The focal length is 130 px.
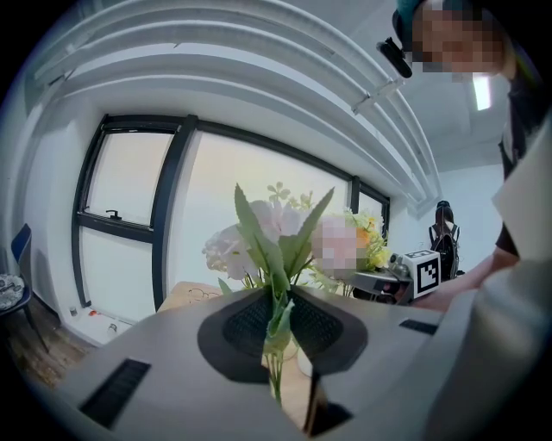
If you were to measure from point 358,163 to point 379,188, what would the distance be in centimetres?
68.4

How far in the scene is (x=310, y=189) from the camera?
1.15 metres

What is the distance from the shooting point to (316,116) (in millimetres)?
777

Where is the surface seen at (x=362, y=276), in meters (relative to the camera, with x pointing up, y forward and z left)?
(-0.091, 0.184, -0.143)

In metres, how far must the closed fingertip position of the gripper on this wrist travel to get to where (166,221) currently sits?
0.90

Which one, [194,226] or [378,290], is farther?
[194,226]

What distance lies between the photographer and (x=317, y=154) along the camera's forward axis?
40.80 inches

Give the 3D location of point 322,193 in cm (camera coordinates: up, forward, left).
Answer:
(27.1, 119.9, -43.7)

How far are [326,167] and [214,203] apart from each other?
102.0 centimetres

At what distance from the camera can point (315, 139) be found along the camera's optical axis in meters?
0.84

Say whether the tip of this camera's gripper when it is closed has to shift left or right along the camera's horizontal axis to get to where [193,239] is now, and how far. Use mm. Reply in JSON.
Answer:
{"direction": "left", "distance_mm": 583}

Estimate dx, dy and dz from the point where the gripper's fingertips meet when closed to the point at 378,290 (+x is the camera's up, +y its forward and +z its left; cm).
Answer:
(-6.5, 6.3, -16.5)

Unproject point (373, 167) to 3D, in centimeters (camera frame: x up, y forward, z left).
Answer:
(51.2, 101.2, -91.9)

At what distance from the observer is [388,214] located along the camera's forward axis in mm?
1572

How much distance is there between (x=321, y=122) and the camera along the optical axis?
0.79 metres

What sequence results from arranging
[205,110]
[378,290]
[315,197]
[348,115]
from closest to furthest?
[378,290], [205,110], [348,115], [315,197]

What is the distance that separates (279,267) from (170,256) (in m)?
1.00

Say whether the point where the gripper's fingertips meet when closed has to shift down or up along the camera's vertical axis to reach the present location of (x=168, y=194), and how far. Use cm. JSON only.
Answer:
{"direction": "up", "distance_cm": 22.2}

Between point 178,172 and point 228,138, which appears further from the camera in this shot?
point 228,138

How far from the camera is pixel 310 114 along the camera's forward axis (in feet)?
2.49

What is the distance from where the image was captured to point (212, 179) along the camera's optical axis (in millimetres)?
847

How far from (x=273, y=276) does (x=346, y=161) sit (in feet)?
4.18

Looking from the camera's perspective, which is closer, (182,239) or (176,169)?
(176,169)

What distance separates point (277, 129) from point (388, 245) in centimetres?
204.5

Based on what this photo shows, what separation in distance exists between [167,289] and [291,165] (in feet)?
4.51

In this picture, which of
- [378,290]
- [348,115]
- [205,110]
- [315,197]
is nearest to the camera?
[378,290]

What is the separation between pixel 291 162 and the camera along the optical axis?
3.510 feet
